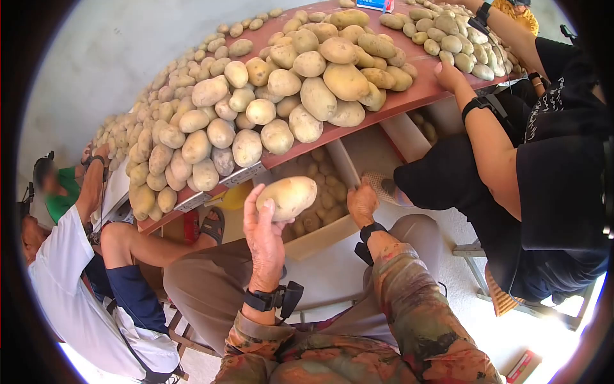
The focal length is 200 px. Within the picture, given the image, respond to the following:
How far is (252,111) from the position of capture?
0.316 meters

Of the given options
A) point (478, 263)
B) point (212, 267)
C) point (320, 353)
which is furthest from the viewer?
point (478, 263)

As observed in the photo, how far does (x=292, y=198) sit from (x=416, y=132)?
47.3 centimetres

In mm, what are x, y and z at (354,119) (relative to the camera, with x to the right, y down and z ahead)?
(71, -130, 358)

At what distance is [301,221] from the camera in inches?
28.14

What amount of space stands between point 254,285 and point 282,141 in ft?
0.831

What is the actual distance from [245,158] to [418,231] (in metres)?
0.361

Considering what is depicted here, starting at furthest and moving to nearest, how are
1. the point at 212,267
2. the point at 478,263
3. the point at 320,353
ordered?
the point at 478,263
the point at 212,267
the point at 320,353

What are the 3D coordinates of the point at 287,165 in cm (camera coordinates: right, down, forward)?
(-12.2, -9.0, 80.7)

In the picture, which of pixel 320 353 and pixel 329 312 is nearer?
pixel 320 353

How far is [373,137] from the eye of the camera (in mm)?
845

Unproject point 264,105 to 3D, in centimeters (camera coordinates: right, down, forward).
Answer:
(-9.5, -14.7, 32.3)

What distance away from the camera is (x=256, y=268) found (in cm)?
28.2

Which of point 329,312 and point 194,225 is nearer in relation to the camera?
point 329,312

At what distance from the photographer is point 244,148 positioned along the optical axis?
0.338 m

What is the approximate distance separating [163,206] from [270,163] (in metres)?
0.272

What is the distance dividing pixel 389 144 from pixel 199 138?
2.439ft

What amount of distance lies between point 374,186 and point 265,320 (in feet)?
1.977

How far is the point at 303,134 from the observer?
35.6 centimetres

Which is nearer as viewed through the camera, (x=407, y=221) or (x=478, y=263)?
(x=407, y=221)

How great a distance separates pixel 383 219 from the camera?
73.7 cm

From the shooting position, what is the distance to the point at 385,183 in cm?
70.8

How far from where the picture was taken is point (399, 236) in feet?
1.223
